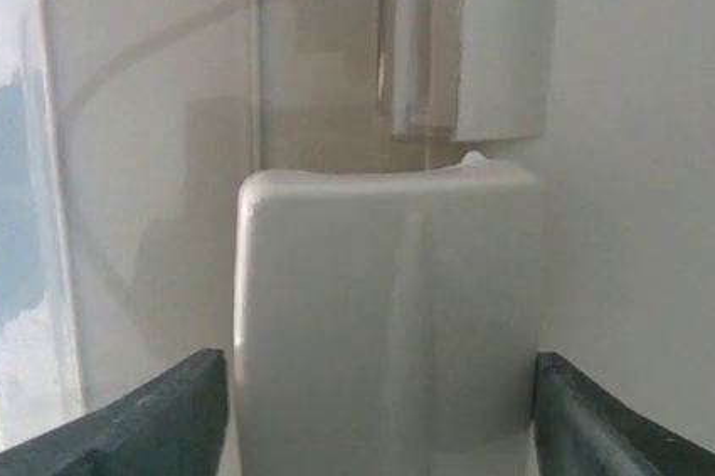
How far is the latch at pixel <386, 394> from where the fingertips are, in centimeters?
2.1 centimeters.
